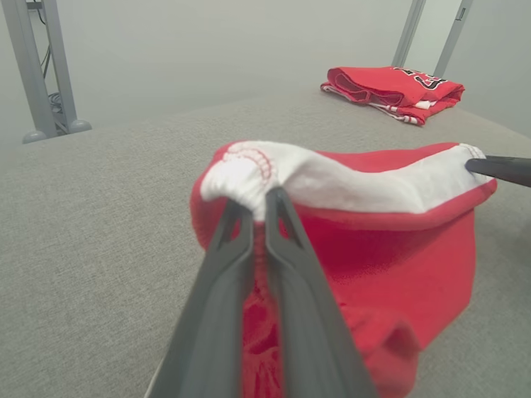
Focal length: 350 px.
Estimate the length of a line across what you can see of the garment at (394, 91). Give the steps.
Actual span ≈ 20.6 cm
Edges: (328, 71), (446, 107)
Apparent span = √((446 − 328)² + (107 − 71)²) = 123 px
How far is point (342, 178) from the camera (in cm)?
12.3
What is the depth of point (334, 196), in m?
0.122
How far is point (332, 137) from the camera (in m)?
0.419
